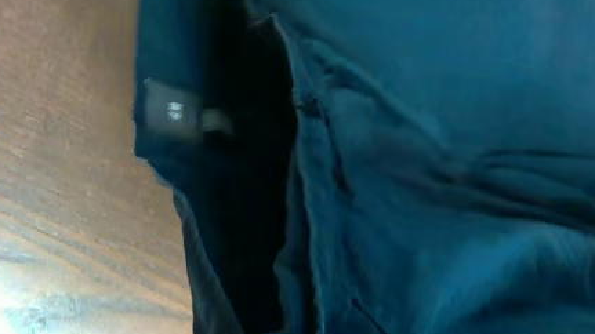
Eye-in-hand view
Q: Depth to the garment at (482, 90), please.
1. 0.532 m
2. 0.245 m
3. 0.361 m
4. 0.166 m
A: 3
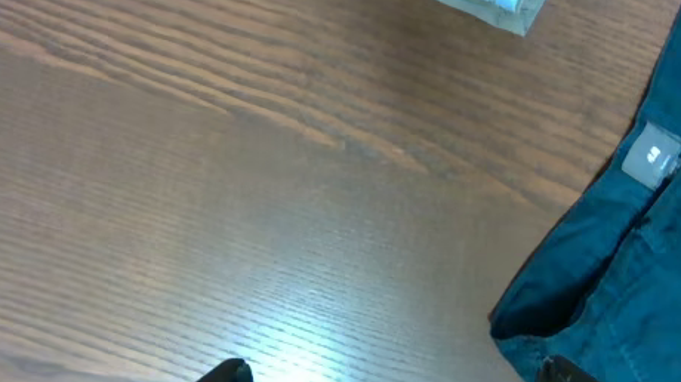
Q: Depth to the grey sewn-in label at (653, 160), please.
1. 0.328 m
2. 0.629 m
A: 1
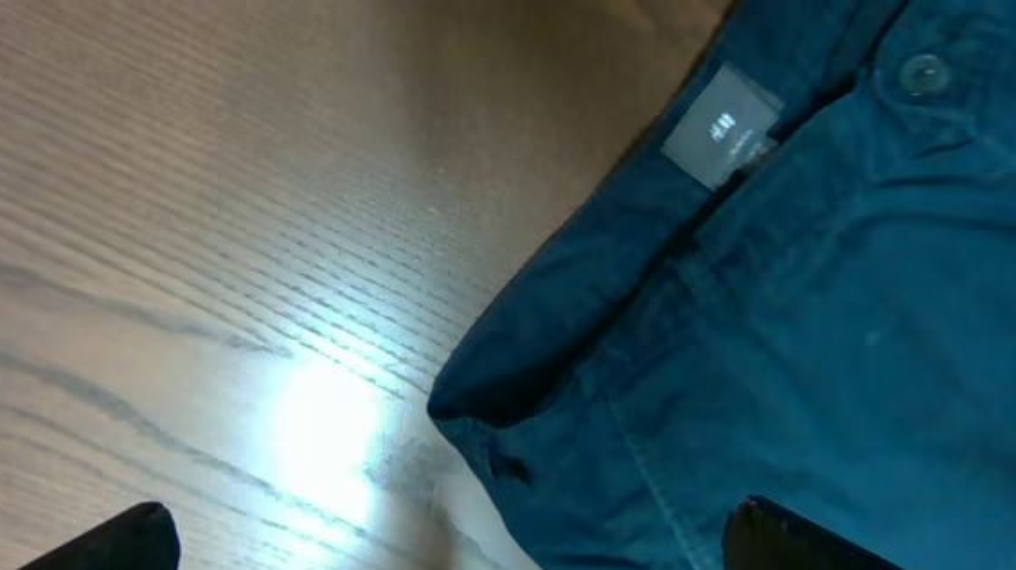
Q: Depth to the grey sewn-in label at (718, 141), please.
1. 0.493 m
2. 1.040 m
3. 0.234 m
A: 3
